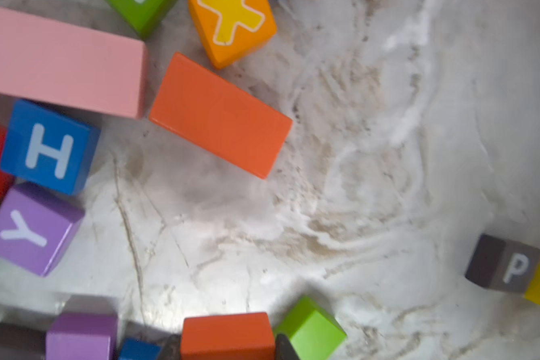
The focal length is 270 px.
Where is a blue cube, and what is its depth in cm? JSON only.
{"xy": [51, 143], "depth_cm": 11.2}
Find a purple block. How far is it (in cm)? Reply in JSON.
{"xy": [35, 226], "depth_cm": 11.8}
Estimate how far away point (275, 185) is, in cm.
14.7
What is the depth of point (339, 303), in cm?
16.8
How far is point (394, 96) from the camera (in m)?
0.14
